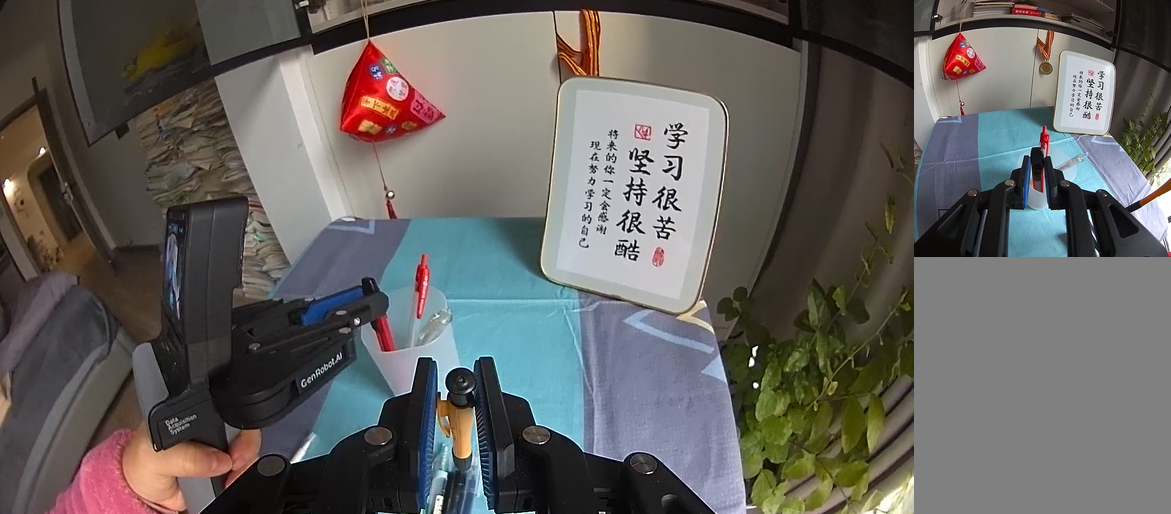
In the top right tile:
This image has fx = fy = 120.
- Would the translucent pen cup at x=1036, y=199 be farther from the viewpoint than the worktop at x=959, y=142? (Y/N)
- N
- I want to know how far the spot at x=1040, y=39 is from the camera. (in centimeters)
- 45.0 cm
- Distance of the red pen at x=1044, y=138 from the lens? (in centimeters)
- 16.1 cm
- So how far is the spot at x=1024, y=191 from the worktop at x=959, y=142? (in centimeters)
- 27.8 cm
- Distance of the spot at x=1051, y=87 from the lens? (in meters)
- 0.639 m
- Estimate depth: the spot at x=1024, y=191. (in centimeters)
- 7.3 cm
